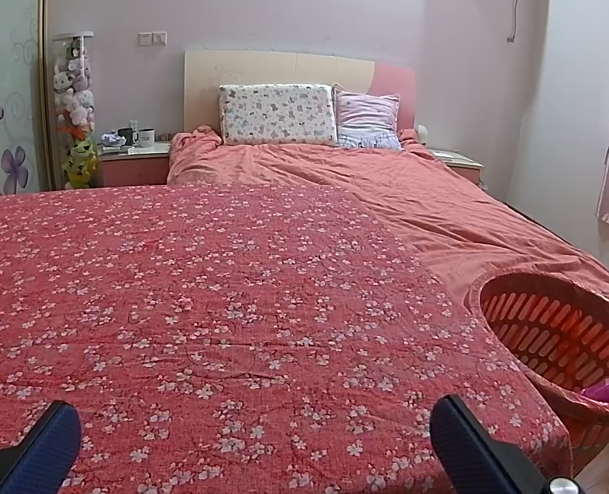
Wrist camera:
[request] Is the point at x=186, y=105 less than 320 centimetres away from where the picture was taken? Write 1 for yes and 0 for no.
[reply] 1
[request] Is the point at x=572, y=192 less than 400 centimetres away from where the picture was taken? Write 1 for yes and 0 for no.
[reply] 1
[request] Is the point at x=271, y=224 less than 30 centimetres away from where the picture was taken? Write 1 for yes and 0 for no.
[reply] 0
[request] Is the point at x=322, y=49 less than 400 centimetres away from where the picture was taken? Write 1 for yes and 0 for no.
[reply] 1
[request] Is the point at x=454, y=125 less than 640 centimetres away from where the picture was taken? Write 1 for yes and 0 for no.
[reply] 1
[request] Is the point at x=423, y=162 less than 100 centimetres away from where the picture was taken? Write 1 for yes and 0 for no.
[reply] 0
